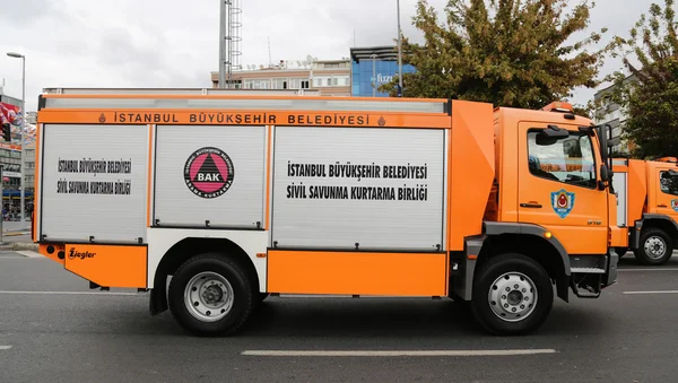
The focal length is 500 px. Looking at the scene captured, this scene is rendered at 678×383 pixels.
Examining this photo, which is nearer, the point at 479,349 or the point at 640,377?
the point at 640,377

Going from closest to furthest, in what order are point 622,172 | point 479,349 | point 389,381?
1. point 389,381
2. point 479,349
3. point 622,172

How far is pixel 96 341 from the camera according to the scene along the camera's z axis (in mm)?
5695

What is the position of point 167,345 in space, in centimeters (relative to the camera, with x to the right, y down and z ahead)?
(-189, 170, 556)

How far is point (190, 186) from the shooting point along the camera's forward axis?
573 cm

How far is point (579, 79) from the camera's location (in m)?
16.5

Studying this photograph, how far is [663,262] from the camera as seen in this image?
40.6ft

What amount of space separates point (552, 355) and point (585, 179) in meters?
2.12

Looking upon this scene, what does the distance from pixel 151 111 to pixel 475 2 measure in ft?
46.5

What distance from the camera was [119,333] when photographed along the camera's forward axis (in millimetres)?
6043

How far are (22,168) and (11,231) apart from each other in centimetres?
322

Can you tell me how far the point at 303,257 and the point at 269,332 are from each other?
3.70 feet

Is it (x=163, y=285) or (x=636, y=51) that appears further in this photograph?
(x=636, y=51)

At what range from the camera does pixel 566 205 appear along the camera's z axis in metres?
5.88

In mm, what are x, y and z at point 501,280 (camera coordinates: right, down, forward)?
(1843, 1015, 5719)

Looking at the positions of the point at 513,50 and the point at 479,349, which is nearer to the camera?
the point at 479,349

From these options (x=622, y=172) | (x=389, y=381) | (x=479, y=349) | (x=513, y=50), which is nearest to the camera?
(x=389, y=381)

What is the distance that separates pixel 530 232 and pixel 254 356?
130 inches

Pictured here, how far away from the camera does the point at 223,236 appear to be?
18.6 feet

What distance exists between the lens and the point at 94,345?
556 centimetres

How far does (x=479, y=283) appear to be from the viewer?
5.67 metres

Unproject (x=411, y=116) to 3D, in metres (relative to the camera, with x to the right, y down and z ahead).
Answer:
(0.82, -0.84, 5.67)

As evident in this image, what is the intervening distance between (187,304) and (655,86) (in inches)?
721
